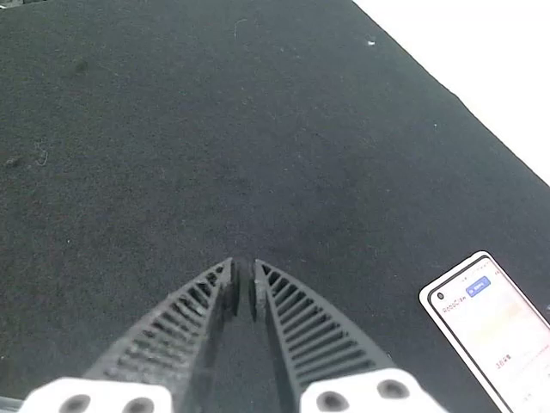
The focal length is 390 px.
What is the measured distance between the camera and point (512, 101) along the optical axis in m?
0.390

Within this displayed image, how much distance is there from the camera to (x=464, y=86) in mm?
404

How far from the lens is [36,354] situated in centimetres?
23.4

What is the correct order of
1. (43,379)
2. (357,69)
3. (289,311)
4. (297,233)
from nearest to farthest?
1. (289,311)
2. (43,379)
3. (297,233)
4. (357,69)

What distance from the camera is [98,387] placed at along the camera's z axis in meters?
0.076

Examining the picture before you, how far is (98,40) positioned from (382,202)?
294 mm

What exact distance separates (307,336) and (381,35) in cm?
40.2

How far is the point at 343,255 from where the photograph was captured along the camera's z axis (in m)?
0.294

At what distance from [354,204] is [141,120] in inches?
7.44

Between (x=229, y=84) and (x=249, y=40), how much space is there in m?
0.063

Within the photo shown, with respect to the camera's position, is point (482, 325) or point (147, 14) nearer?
point (482, 325)

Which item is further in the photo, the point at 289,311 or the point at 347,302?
the point at 347,302

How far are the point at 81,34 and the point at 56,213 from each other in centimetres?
18.2

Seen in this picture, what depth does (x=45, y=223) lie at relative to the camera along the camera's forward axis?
0.893ft

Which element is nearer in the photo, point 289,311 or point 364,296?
point 289,311

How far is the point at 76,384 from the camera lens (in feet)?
0.253

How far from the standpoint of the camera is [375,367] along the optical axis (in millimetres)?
87

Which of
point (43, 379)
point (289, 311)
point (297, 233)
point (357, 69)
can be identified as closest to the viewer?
point (289, 311)

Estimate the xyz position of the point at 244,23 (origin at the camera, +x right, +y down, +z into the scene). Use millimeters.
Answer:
(-26, -182, 399)

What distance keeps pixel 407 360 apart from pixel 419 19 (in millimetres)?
353

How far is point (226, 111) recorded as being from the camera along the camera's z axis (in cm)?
34.2

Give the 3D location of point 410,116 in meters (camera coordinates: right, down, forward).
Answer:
(0.134, -0.081, 0.371)

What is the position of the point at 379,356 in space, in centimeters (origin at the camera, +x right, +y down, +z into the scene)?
(2.5, 3.5, 8.9)
